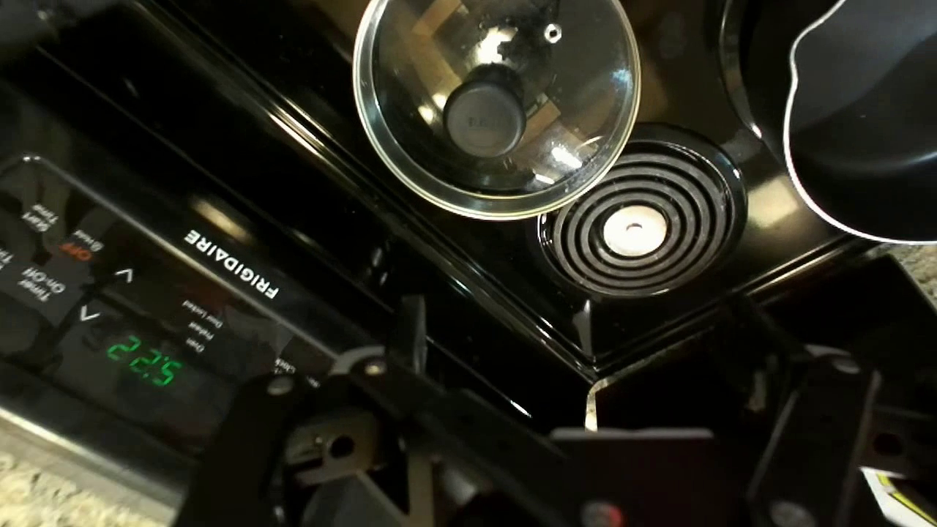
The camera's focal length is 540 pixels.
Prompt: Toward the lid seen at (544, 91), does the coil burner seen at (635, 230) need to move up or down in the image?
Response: up

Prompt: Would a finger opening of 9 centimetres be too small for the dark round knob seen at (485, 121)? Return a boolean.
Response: false

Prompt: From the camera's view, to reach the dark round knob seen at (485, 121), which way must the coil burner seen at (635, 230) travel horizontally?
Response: left

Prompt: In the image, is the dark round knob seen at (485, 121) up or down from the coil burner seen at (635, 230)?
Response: up

